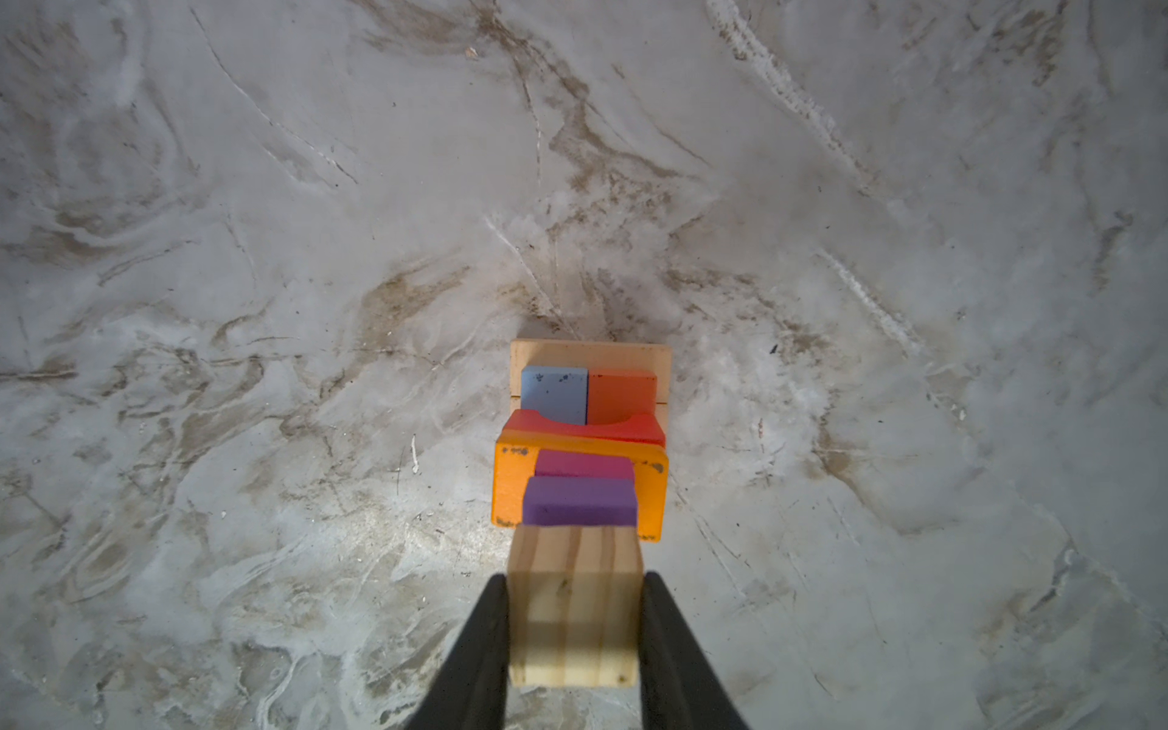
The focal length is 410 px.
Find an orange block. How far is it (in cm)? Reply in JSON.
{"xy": [622, 391], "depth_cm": 17.6}
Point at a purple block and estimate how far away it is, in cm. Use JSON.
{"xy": [561, 500], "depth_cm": 10.8}
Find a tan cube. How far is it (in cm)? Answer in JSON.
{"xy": [573, 569], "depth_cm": 8.7}
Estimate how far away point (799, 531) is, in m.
0.214
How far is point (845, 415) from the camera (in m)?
0.205
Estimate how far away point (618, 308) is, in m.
0.201
